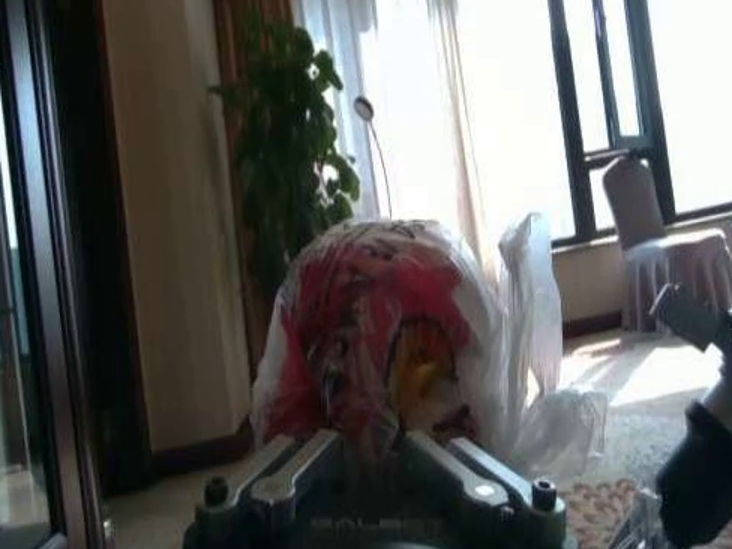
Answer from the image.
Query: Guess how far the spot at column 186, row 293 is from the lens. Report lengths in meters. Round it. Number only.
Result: 2.3
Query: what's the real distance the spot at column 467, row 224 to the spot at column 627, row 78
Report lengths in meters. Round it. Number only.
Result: 1.6
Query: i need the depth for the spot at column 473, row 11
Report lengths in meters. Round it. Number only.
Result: 3.6
